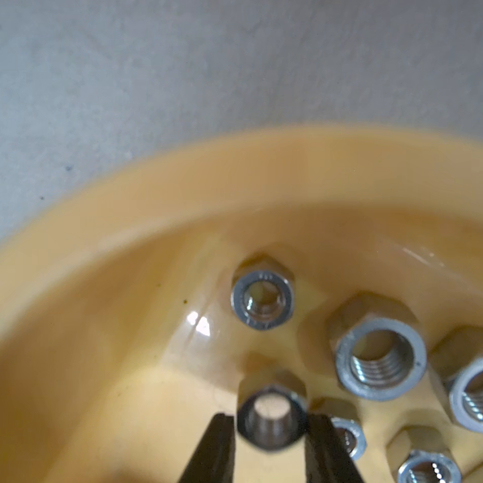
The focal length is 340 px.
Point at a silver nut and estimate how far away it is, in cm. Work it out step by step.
Position in the image: (423, 466)
Opposite edges: (395, 479), (450, 451)
Apparent size = √((450 - 395)² + (479 - 451)²) = 62 px
Real size ≈ 1.9 cm
Depth = focal length · real size / apparent size = 340 · 1.9 / 62 = 10.4 cm
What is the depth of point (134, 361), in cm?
10.8
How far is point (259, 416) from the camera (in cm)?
9.3
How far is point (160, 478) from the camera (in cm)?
12.1
